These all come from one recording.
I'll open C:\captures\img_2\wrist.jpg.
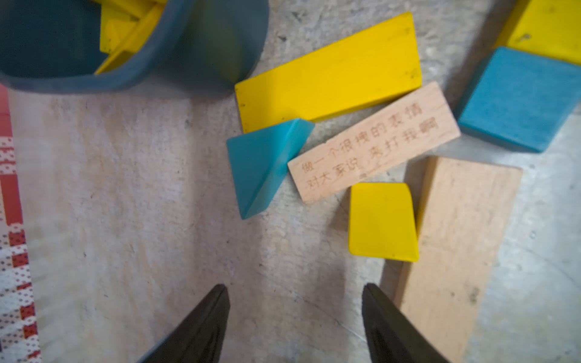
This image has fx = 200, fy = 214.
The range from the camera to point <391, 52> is 8.8 centimetres.
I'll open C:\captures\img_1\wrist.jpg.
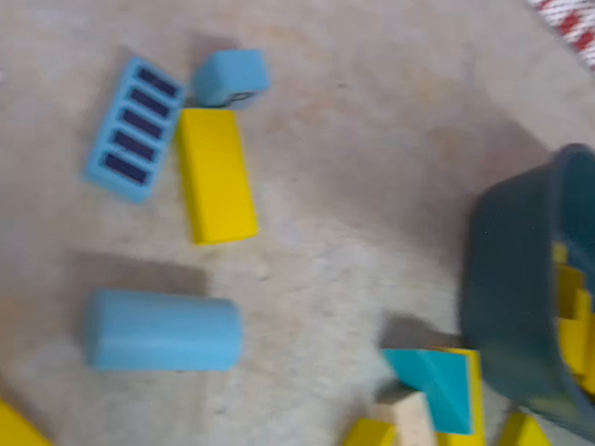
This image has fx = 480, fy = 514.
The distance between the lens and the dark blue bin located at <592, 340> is 37.7 centimetres.
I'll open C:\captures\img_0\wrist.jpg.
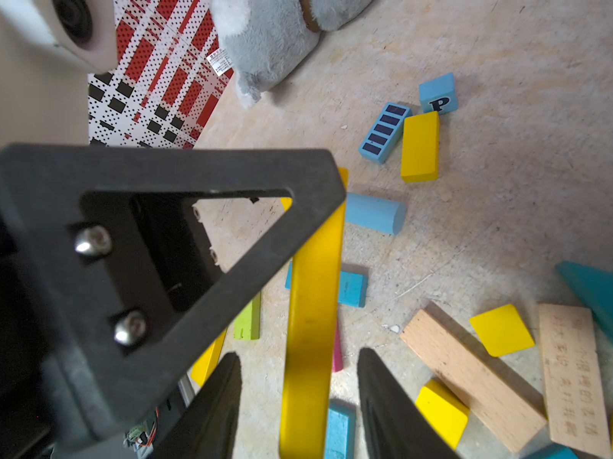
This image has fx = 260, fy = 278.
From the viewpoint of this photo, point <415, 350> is 21.1 centimetres away.
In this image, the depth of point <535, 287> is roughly 19.3 centimetres.
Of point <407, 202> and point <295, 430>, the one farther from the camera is point <407, 202>.
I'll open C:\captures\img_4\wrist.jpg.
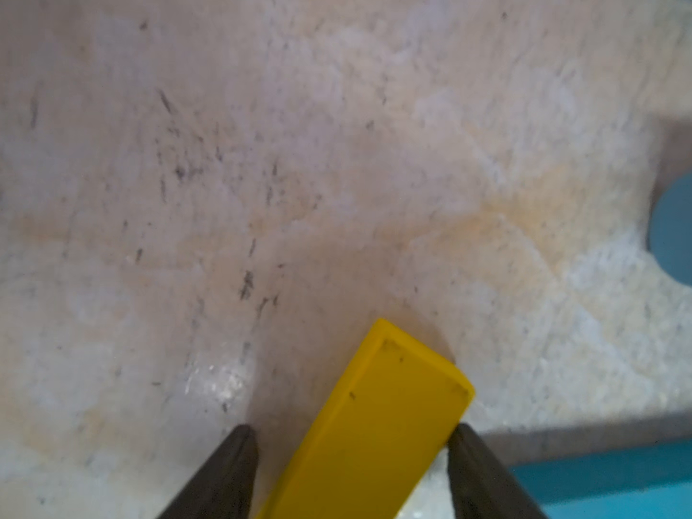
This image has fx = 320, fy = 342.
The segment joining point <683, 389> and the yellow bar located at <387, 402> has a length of 9.6 centimetres.
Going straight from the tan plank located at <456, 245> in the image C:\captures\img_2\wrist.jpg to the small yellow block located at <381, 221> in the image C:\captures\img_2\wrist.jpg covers 3.1 centimetres.
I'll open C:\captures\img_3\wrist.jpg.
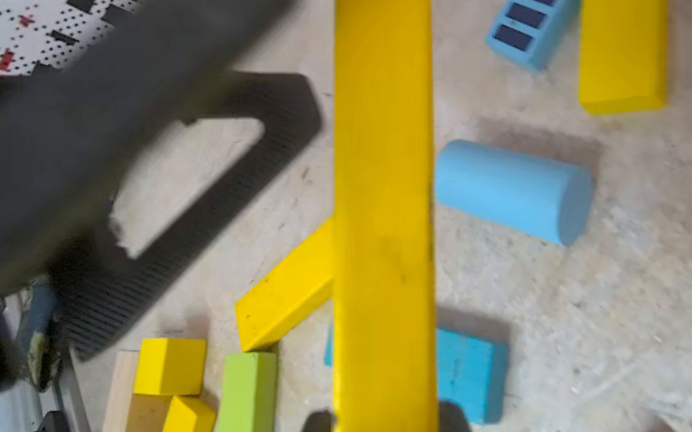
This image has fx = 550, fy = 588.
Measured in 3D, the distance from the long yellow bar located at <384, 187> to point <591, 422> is 16.5 centimetres.
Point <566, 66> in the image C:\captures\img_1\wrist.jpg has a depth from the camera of 52.8 centimetres.
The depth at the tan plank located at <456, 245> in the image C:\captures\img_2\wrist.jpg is 8.8 centimetres.
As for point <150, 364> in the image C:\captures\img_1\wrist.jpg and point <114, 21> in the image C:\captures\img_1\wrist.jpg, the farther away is point <114, 21> in the image C:\captures\img_1\wrist.jpg.
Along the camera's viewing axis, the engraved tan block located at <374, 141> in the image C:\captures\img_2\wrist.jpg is 9.4 centimetres out.
